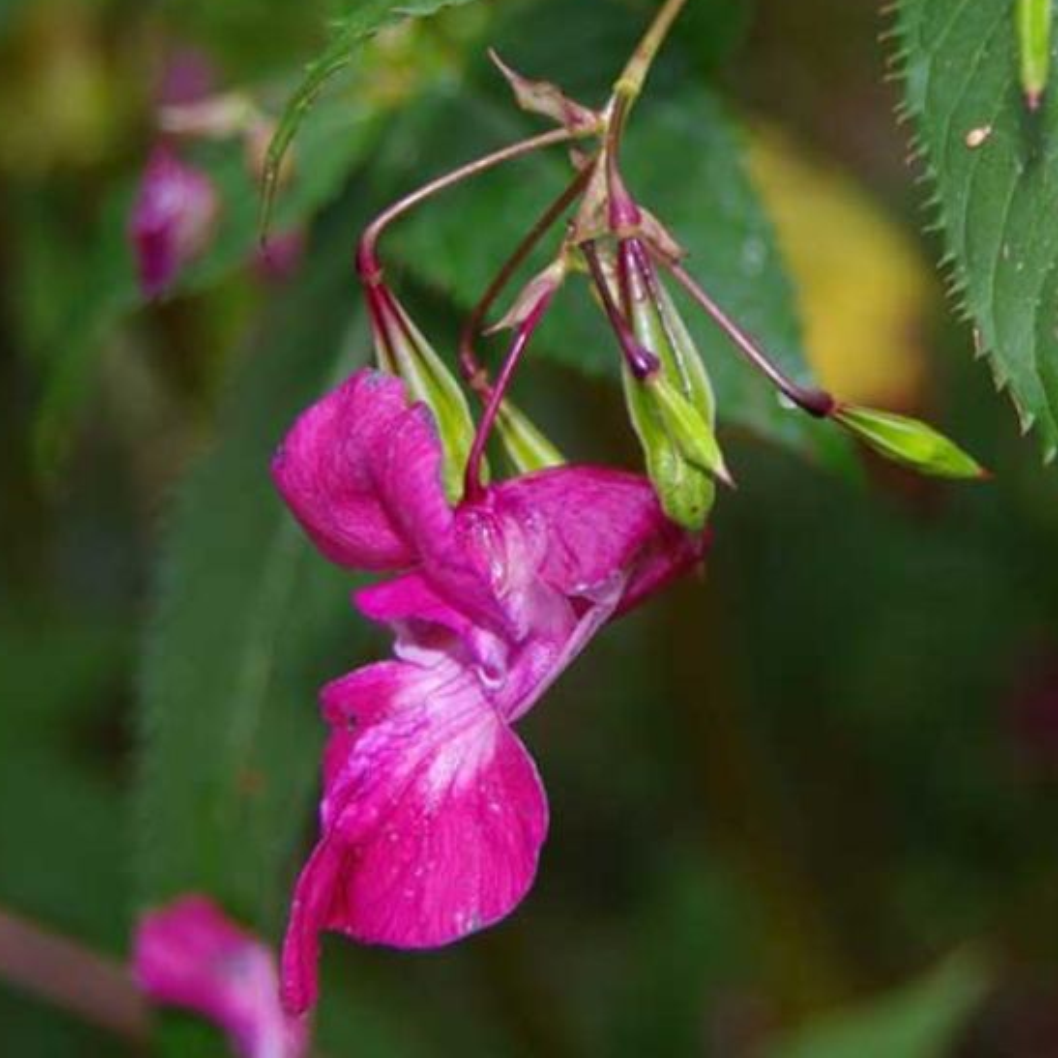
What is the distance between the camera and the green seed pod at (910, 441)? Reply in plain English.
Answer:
I'd say 207 mm.
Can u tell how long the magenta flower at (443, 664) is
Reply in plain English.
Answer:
I'd put the magenta flower at (443, 664) at 37 mm.
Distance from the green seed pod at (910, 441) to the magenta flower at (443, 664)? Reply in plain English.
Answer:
32 mm or so.
